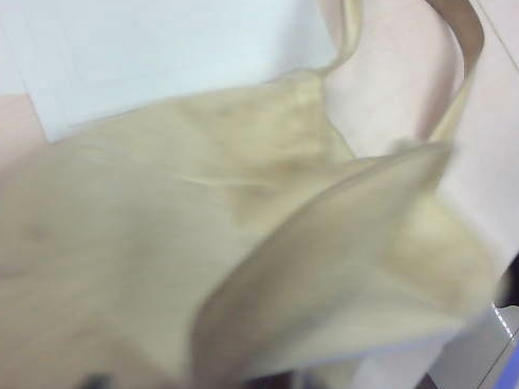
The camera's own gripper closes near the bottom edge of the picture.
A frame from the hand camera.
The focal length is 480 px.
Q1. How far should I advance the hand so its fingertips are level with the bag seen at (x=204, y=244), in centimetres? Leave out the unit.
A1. 19

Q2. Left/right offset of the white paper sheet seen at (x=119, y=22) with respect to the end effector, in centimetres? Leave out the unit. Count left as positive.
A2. +8

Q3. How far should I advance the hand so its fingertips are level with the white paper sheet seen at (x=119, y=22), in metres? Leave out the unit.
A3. 0.28

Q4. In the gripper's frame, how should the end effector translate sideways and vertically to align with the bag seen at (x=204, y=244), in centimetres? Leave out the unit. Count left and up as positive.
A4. (+2, -10)

